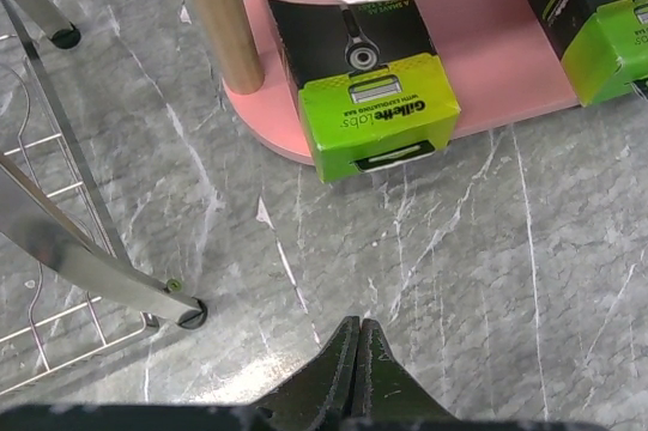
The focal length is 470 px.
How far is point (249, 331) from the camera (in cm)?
34.5
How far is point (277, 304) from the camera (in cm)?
35.1
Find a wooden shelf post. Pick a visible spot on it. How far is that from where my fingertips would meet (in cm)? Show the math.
Where the fingertips would meet: pixel (363, 329), depth ≈ 14.9 cm
Wooden shelf post: pixel (228, 37), depth ≈ 29.9 cm
Ahead = object depth − fingertip depth = 29.9 − 14.9 = 15.0 cm
Right of the fingertips ≈ -9.3 cm
Down from the fingertips ≈ -16.9 cm
Total distance = √(ahead² + right² + down²) = √(15.0² + (-9.3)² + (-16.9)²) = 24.4 cm
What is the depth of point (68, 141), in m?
0.37
